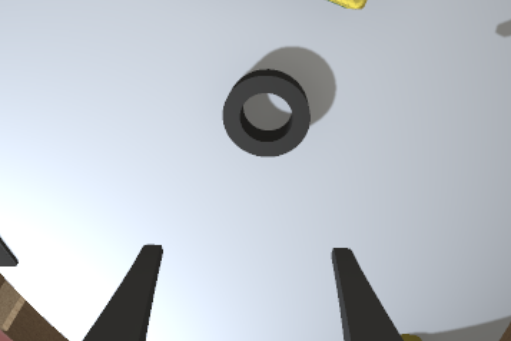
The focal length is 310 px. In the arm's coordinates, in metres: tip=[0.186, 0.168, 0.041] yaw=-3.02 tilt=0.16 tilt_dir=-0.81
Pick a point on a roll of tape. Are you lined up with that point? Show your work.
Roll of tape: at (259, 136)
Going straight down, the gripper lands at: (263, 144)
Offset right in the image ≈ -0.003 m
Offset up in the image ≈ 0.002 m
Image right, in the arm's axes = (cos(yaw), sin(yaw)) = (cos(-3.02), sin(-3.02)) = (-0.993, -0.121)
Image up, in the arm's axes = (-sin(yaw), cos(yaw)) = (0.121, -0.993)
Move = offset right · image right + offset up · image up = -0.003 · (-0.993, -0.121) + 0.002 · (0.121, -0.993) = (0.003, -0.002) m
Target = tip + move = (0.186, 0.168) + (0.003, -0.002) = (0.189, 0.166) m
Distance to move = √(0.003² + (-0.002)²) = 0.004 m
Lined up (within 0.02 m)? 0.004 < 0.02, so yes
